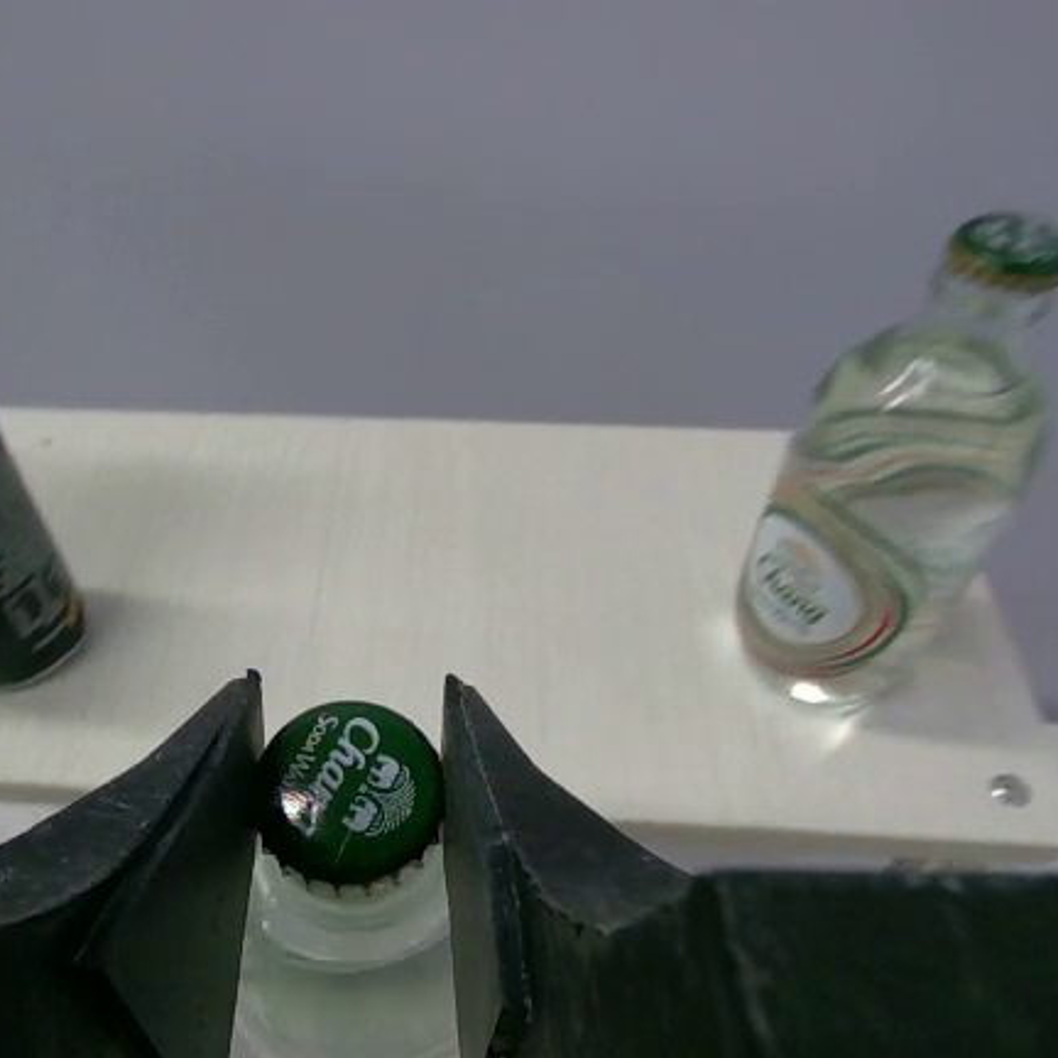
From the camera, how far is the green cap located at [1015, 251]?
I'd estimate 22.7 centimetres.
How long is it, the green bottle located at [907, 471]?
Maybe 16.8 centimetres.
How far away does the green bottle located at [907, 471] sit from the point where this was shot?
Roughly 26.1 centimetres.
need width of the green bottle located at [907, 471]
Maybe 5.8 centimetres.
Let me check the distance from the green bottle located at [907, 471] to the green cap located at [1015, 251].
I'd say 6.0 centimetres.
